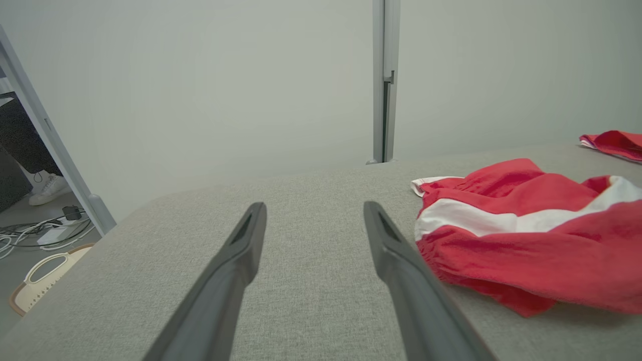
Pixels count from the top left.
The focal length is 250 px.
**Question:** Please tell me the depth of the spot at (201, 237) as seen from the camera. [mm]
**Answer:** about 320 millimeters

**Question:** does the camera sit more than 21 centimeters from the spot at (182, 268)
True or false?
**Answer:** true

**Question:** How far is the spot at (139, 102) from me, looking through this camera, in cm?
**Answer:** about 68.7 centimeters

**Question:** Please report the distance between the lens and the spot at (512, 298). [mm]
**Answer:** about 188 millimeters

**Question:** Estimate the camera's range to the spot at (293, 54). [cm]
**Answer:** about 65.8 centimeters

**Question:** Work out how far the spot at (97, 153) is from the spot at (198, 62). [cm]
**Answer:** about 45.1 centimeters

